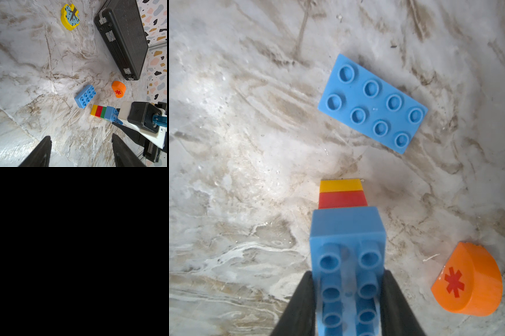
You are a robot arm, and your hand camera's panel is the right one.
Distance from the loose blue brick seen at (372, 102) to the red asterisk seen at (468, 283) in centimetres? 17.0cm.
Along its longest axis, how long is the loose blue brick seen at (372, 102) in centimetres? 6.3cm.
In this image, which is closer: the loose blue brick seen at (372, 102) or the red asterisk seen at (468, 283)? The loose blue brick.
